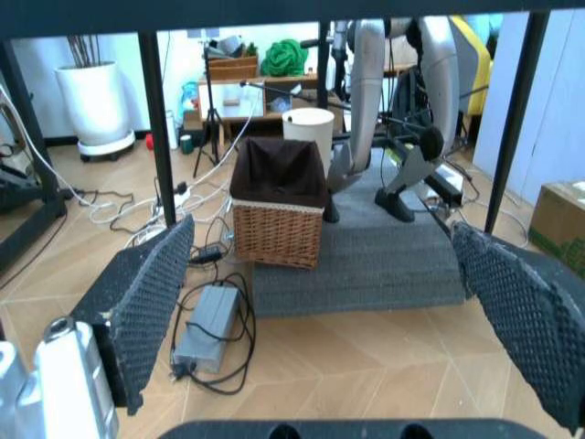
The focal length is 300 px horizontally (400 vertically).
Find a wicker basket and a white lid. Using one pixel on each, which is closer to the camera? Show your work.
Wicker basket: pixel (275, 233), depth ≈ 99.5 cm
White lid: pixel (303, 116), depth ≈ 141.0 cm
Depths: 99.5 < 141.0
Closer: wicker basket
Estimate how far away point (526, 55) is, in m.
0.97
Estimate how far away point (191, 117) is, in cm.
228.7
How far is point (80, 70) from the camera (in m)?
1.94
